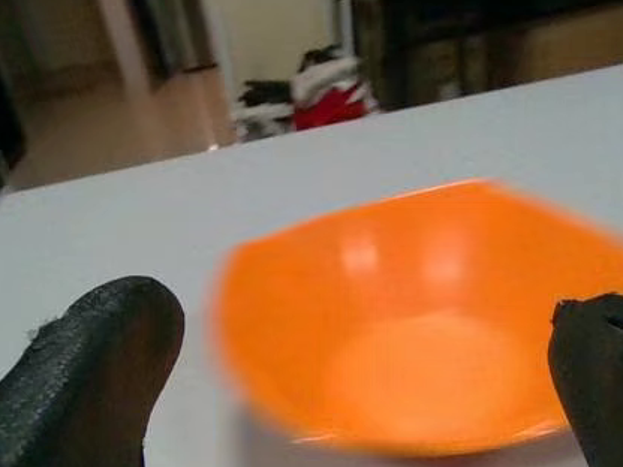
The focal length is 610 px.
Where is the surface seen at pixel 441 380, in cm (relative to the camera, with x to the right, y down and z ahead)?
(5.7, 6.6, 26.7)

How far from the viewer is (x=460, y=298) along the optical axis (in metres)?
0.300

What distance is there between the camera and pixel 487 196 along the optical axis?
1.019 feet

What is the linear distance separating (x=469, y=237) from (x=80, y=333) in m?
0.256

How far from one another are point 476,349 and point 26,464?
248mm

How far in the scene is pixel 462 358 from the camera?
0.277 m

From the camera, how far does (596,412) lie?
84 millimetres

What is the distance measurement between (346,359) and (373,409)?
0.105 ft

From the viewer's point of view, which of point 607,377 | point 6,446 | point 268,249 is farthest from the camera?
point 268,249

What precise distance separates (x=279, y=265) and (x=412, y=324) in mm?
71

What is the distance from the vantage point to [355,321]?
0.979 feet

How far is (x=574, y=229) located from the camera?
284 mm

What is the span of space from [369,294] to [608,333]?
8.55 inches

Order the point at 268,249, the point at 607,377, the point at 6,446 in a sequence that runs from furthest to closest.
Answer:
1. the point at 268,249
2. the point at 607,377
3. the point at 6,446

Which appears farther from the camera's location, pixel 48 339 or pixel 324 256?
pixel 324 256

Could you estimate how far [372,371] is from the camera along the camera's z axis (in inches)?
10.89

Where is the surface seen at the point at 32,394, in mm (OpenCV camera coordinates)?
(-29, 17, 63)

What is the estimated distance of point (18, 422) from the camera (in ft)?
0.197

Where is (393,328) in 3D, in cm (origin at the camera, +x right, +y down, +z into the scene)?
(4.0, 4.7, 29.6)

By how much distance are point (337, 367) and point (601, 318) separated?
0.662 ft

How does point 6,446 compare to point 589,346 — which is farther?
point 589,346

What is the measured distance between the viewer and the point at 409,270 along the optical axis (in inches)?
11.94
